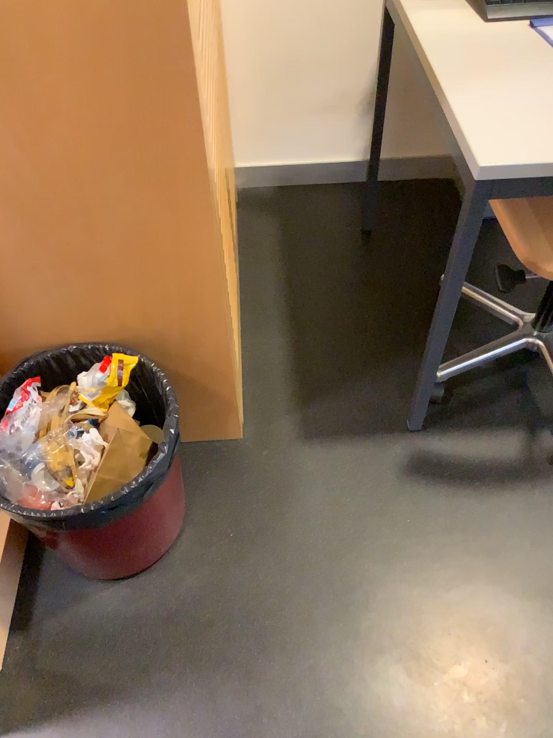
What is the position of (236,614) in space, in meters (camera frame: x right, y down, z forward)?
(-0.08, 0.50, 1.22)

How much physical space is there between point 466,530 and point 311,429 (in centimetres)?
42

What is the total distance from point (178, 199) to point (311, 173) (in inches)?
49.1

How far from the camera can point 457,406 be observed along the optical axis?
1523mm

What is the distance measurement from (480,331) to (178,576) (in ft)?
3.27

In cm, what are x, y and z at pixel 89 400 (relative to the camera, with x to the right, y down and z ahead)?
(-35, 7, 113)

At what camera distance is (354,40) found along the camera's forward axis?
69.8 inches

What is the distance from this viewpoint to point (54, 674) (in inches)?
45.4

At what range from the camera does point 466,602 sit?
122 centimetres

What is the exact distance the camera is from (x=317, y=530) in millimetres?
1324

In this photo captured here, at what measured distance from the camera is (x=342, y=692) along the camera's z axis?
44.1 inches

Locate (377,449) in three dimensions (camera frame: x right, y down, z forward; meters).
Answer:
(0.24, 0.21, 1.45)

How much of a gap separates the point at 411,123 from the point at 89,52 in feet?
4.66

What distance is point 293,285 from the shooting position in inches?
71.5

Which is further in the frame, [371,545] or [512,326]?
[512,326]

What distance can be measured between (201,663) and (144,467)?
395 mm

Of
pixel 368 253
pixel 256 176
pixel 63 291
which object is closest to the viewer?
pixel 63 291

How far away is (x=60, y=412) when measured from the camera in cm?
114

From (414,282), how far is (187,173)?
106cm

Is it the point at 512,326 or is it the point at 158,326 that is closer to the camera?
the point at 158,326

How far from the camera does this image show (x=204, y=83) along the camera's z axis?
32.8 inches

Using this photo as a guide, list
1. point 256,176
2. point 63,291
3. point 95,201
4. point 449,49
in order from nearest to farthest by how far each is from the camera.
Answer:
point 95,201 < point 63,291 < point 449,49 < point 256,176

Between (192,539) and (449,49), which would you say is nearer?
(449,49)
